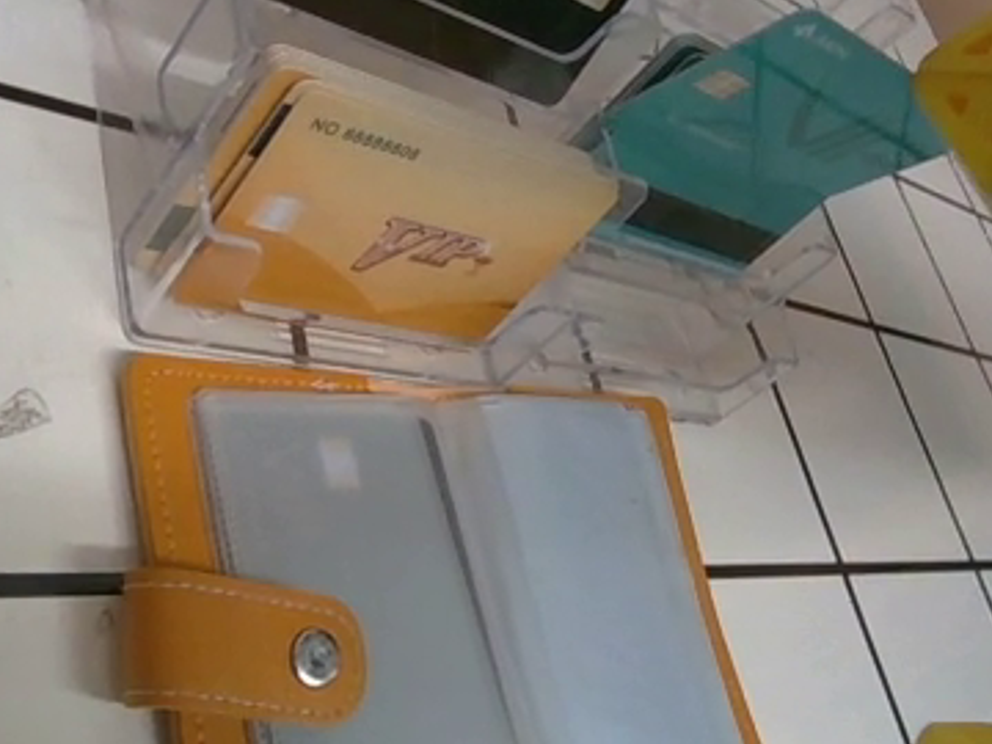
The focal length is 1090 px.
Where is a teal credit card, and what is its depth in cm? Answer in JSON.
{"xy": [803, 114], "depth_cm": 25.8}
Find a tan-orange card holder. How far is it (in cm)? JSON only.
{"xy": [213, 637], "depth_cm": 16.9}
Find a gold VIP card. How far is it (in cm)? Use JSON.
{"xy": [373, 210], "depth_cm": 21.3}
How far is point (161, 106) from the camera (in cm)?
21.1
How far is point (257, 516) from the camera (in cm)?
19.8
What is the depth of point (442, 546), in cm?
21.9
